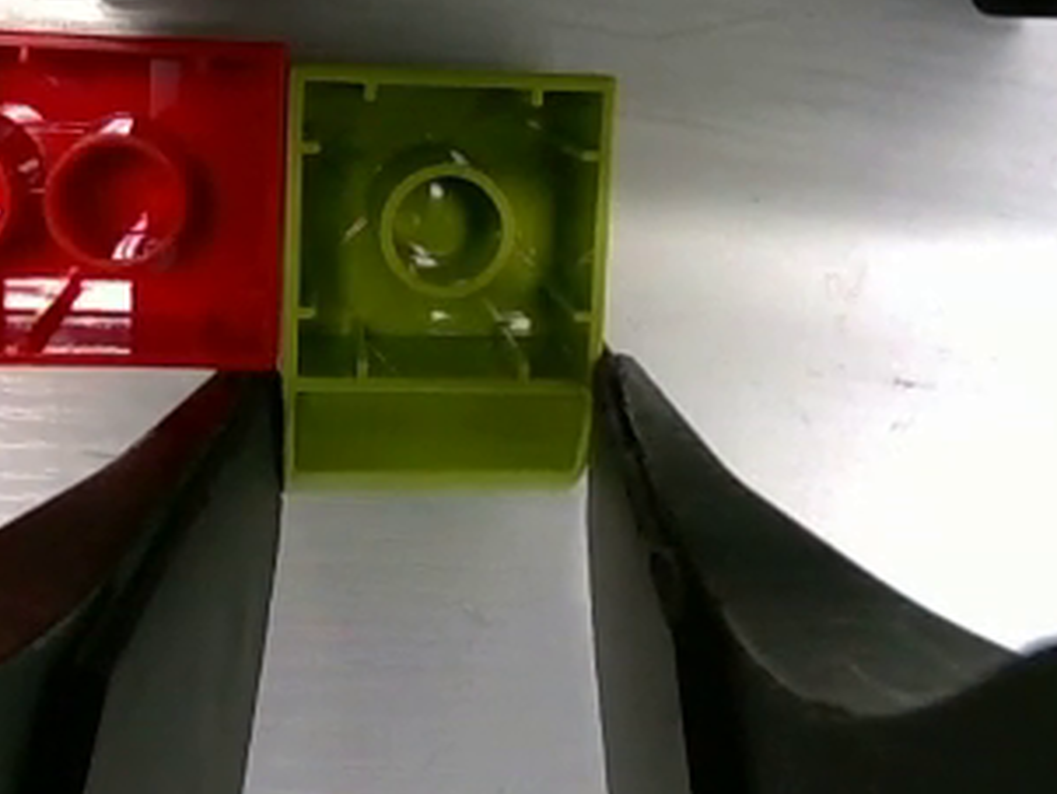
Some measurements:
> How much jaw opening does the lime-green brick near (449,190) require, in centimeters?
3.2 centimeters
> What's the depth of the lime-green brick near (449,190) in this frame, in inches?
5.5 inches
